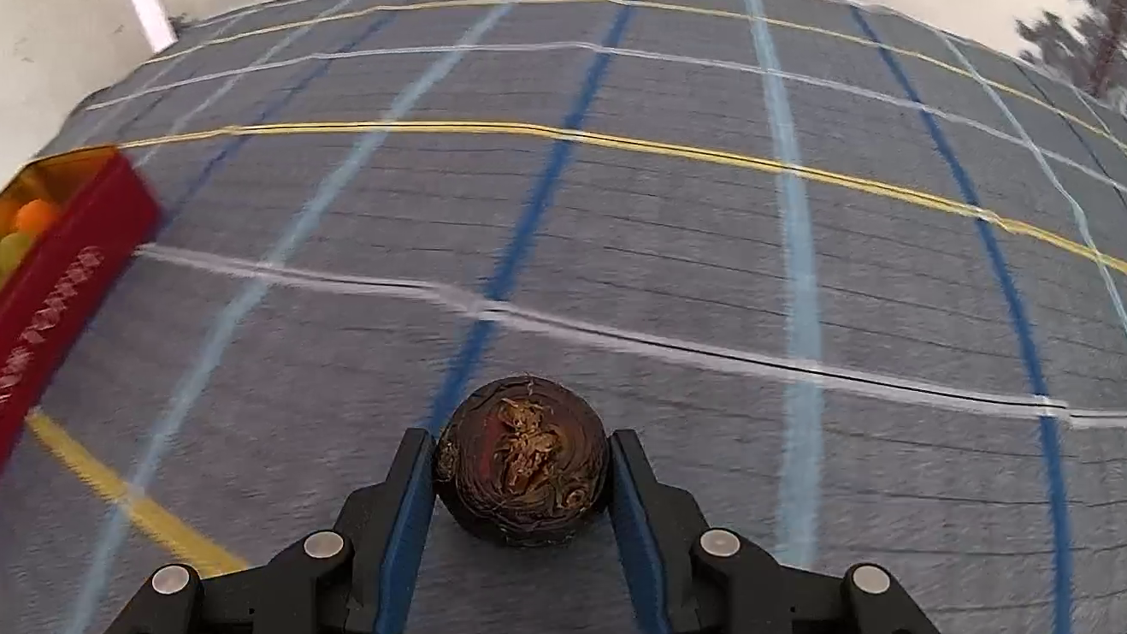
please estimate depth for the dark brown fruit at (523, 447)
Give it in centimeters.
10.1 centimeters.
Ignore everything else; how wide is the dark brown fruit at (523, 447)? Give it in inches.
1.4 inches.
